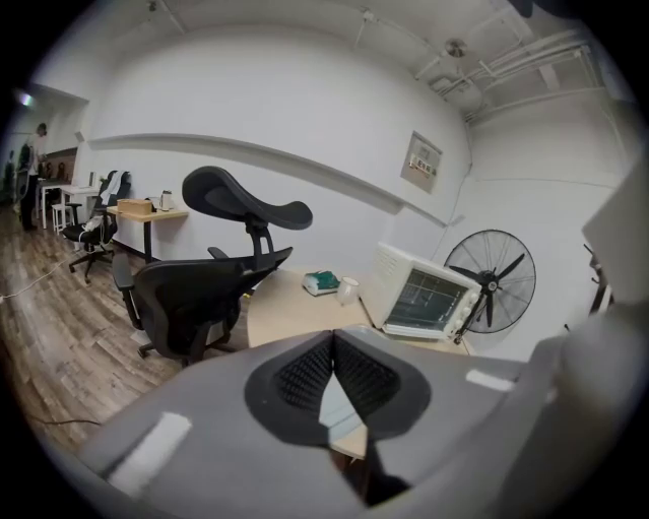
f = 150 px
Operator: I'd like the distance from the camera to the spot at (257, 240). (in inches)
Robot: 14.0 inches
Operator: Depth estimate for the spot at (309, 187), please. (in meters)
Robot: 1.318 meters
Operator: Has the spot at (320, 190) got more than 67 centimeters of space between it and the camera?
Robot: yes
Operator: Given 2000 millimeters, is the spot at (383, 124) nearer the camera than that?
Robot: yes
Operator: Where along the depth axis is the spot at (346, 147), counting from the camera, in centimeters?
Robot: 113.1 centimeters
